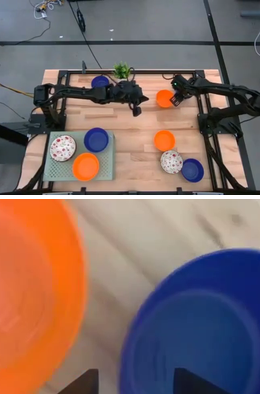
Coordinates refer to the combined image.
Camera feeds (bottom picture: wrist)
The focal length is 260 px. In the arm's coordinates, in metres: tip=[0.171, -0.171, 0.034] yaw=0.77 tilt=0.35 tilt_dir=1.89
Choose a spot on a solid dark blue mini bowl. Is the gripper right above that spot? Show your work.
Solid dark blue mini bowl: at (236, 357)
Spot straight below the gripper: (120, 364)
Gap right in the image ~ 0.077 m
Gap up in the image ~ 0.002 m
Image right, in the arm's axes = (cos(yaw), sin(yaw)) = (cos(0.77), sin(0.77)) = (0.718, 0.696)
Image up, in the arm's axes = (-sin(yaw), cos(yaw)) = (-0.696, 0.718)
Move = gap right * image right + gap up * image up = 0.077 * (0.718, 0.696) + 0.002 * (-0.696, 0.718) = (0.054, 0.055) m
Target = tip + move = (0.171, -0.171) + (0.054, 0.055) = (0.225, -0.116) m
Distance to move = sqrt(0.054**2 + 0.055**2) = 0.077 m
Lined up (within 0.02 m)? 0.077 >= 0.02, so no
